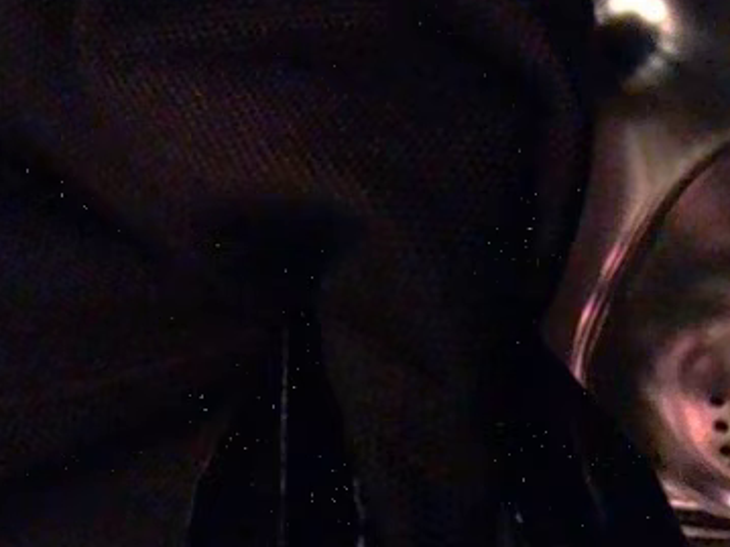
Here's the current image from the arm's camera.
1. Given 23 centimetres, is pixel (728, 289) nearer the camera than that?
No.
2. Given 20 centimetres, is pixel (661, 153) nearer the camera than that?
No.
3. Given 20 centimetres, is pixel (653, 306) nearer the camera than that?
No.
